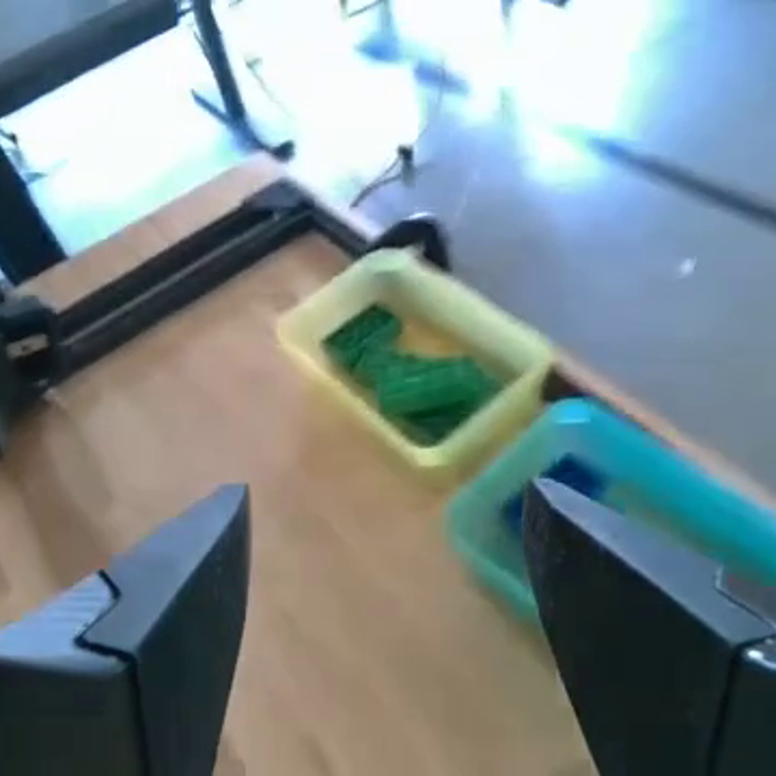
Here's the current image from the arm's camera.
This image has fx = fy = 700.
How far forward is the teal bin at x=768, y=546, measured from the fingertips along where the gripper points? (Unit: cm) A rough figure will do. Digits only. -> 24
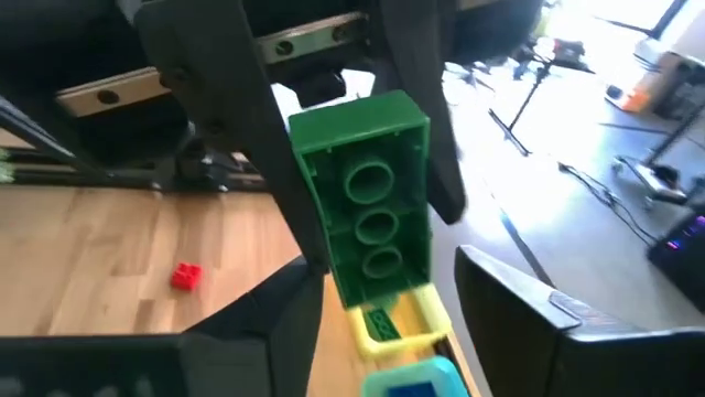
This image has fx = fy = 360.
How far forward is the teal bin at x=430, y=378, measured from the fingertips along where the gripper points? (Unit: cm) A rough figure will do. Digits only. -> 26
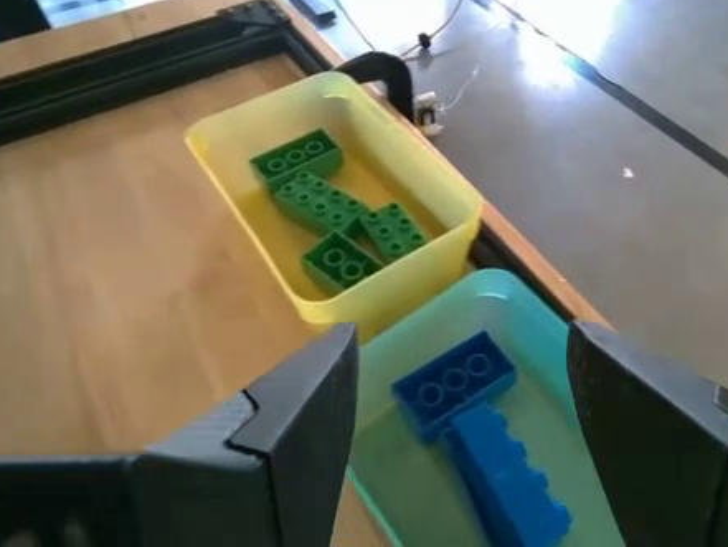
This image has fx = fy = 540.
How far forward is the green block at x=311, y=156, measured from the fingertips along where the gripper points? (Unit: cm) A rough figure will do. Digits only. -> 32
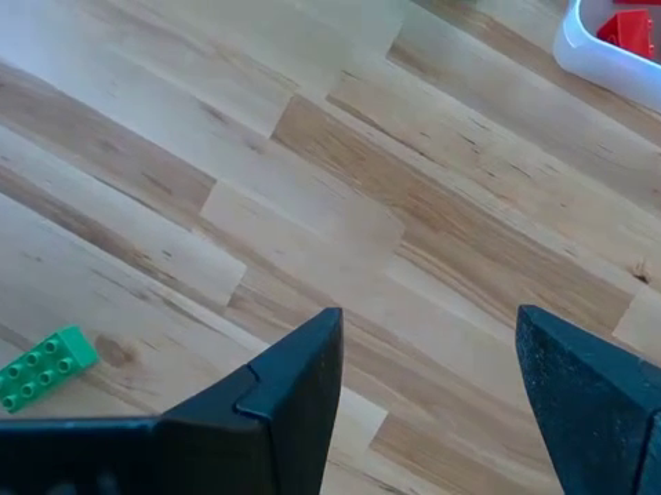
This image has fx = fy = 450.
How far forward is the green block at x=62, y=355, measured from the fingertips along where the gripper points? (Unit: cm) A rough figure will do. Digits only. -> 17
